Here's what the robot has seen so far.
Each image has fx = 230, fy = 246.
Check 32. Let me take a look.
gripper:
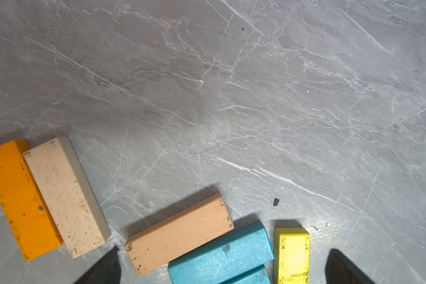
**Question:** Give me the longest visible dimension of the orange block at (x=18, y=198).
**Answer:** 8.7 centimetres

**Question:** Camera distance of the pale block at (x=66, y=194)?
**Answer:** 18.1 centimetres

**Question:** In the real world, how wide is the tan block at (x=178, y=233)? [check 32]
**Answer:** 3.2 centimetres

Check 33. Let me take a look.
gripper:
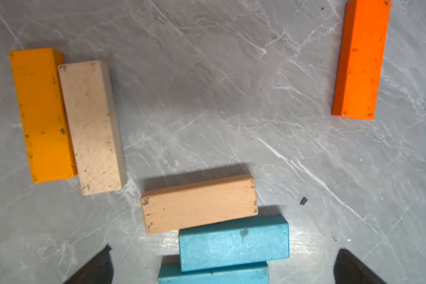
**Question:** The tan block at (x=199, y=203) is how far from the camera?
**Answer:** 17.8 centimetres

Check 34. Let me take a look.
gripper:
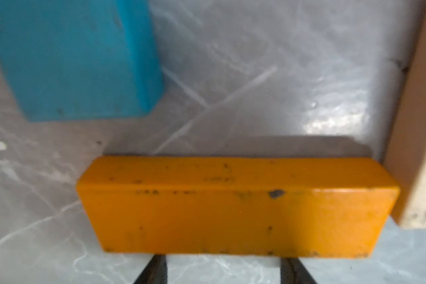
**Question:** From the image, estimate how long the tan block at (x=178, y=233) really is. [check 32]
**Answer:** 8.8 centimetres

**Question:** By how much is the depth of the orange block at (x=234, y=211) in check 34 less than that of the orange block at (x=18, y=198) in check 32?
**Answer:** 11.3 centimetres

